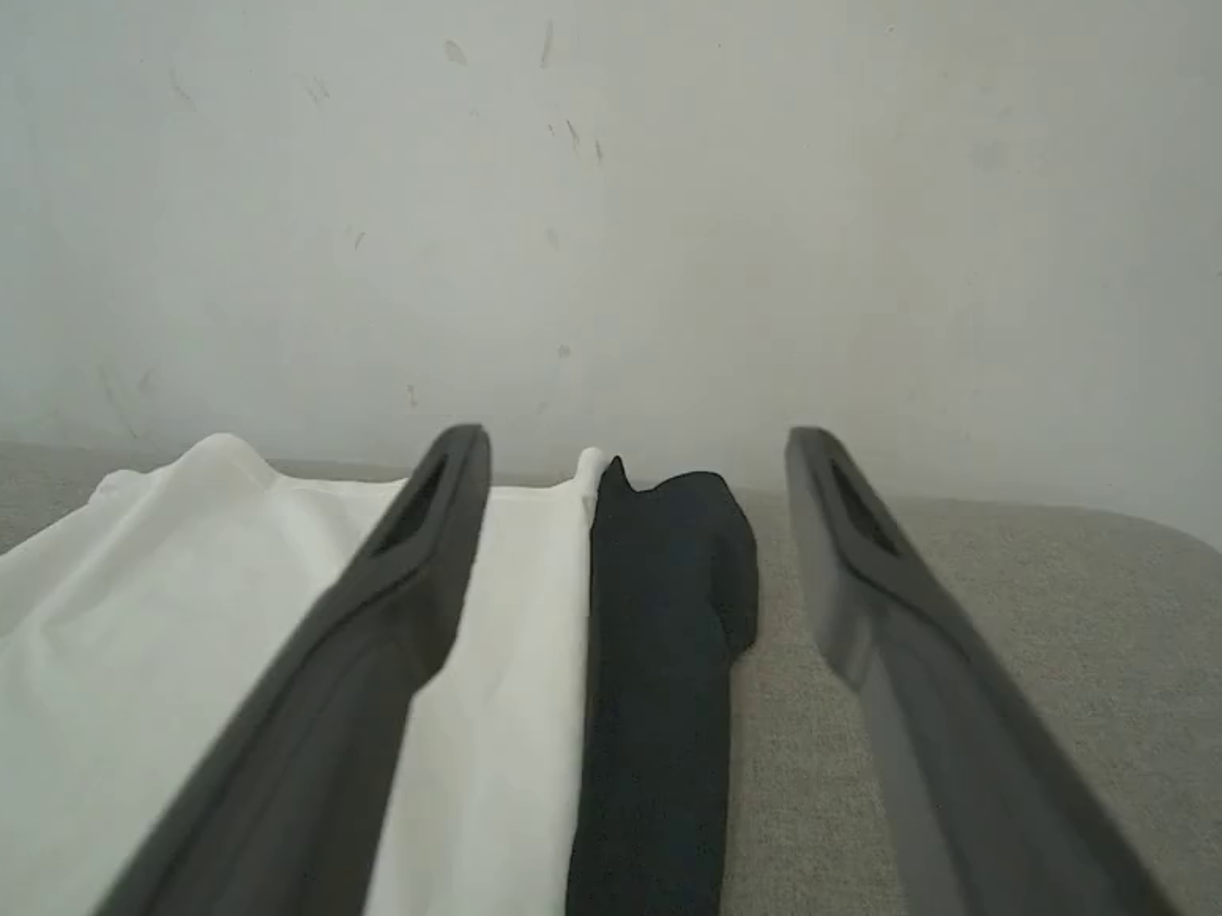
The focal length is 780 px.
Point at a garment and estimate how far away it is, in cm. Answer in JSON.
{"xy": [669, 535], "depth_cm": 39.4}
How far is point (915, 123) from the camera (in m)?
0.511
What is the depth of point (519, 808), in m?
0.251
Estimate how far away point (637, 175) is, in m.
0.538
